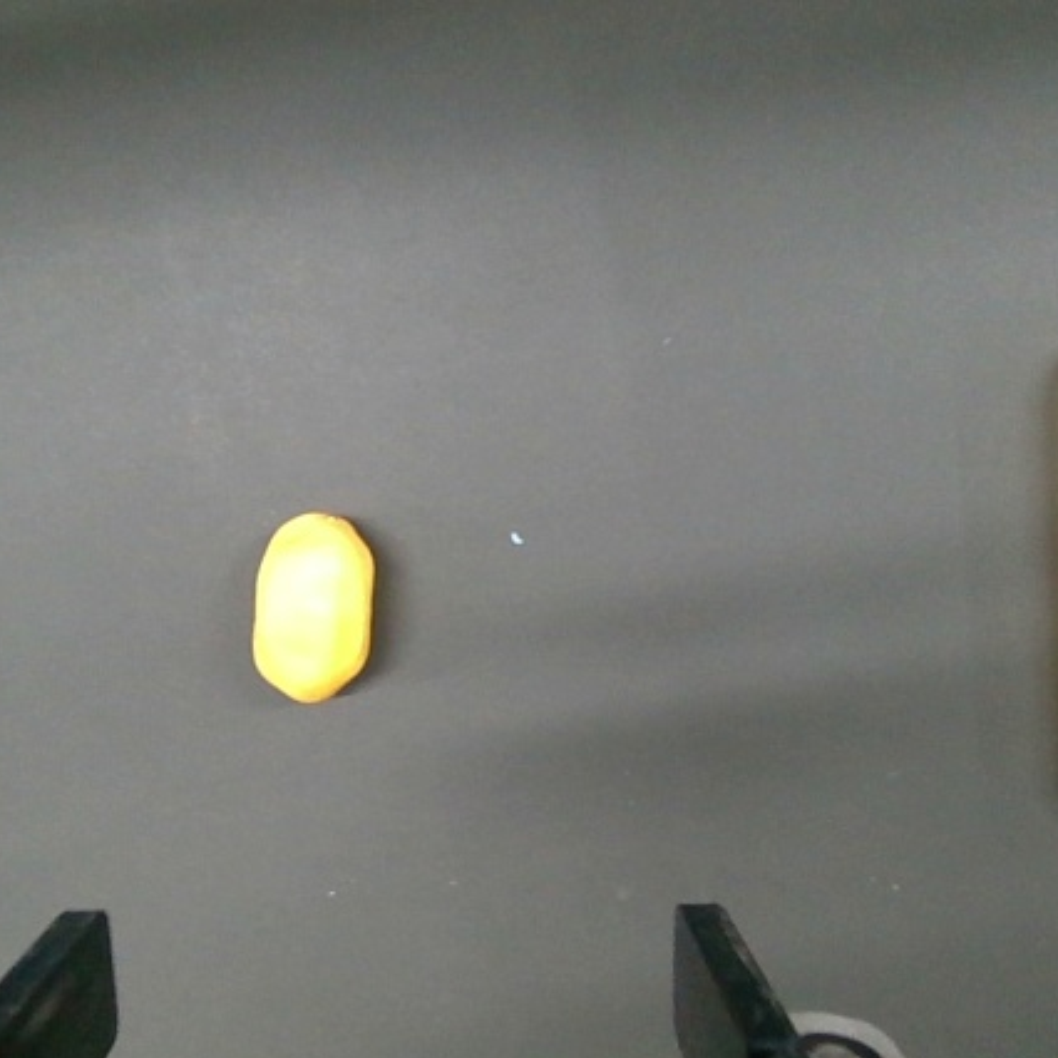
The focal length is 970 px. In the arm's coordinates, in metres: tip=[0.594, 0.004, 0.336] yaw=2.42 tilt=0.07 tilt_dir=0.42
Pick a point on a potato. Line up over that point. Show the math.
Potato: pixel (316, 609)
Spot straight below the gripper: (456, 629)
Error right in the picture ≈ -0.065 m
Error up in the picture ≈ 0.018 m
Picture right, in the arm's axes = (cos(yaw), sin(yaw)) = (cos(2.42), sin(2.42)) = (-0.751, 0.661)
Picture up, in the arm's axes = (-sin(yaw), cos(yaw)) = (-0.661, -0.751)
Move = error right × picture right + error up × picture up = -0.065 × (-0.751, 0.661) + 0.018 × (-0.661, -0.751) = (0.037, -0.056) m
New position = tip + move = (0.594, 0.004) + (0.037, -0.056) = (0.631, -0.052) m
Distance to move = √(0.037² + (-0.056)²) = 0.067 m
Lined up already (within 0.02 m)? 0.067 ≥ 0.02, so no
